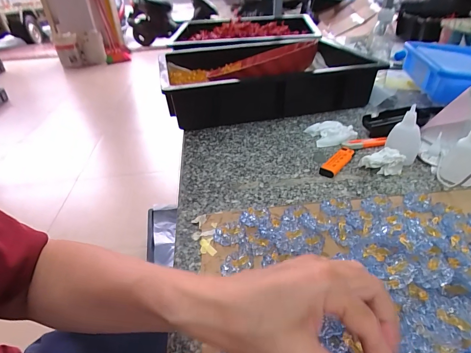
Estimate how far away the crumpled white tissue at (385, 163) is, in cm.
44.9
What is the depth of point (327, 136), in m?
0.53
